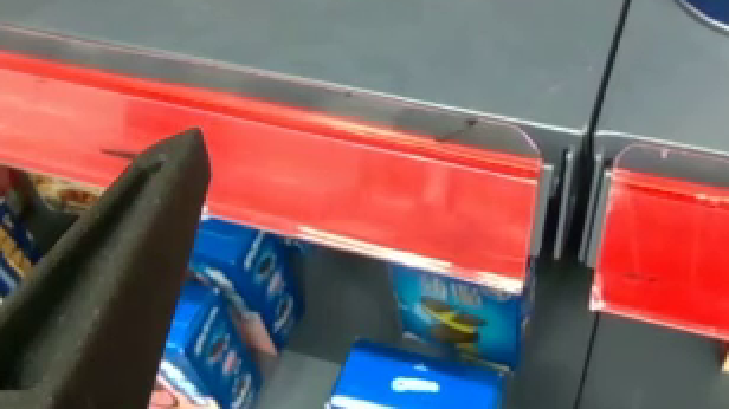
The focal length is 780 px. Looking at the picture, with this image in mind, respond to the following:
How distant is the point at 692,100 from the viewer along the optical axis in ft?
0.688

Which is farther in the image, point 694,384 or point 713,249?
point 694,384

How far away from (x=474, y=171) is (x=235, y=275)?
14.30 inches

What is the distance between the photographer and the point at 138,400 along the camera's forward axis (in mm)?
97

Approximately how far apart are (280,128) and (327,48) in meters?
0.032

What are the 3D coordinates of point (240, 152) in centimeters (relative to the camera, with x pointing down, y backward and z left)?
(-1.6, -24.1, 3.7)

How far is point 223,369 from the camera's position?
0.565 meters

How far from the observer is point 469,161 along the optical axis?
211 mm

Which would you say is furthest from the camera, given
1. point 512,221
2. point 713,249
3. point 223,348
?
point 223,348

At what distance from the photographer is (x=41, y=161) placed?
0.278 metres

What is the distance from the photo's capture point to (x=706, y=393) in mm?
573

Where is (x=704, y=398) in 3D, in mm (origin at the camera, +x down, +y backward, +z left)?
(149, -571, -260)

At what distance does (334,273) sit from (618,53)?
18.33 inches

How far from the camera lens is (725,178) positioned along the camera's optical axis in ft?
0.629

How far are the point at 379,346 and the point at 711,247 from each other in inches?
13.07

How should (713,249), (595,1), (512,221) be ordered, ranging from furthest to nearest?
(595,1)
(512,221)
(713,249)

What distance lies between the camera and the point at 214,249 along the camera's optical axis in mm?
550

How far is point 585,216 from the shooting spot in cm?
21.1

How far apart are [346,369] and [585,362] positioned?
0.710 feet

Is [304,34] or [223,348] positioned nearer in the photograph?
[304,34]

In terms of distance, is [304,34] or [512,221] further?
[304,34]

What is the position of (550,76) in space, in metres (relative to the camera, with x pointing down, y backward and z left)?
(-0.038, -0.223, -0.055)

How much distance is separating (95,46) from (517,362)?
43.3 cm
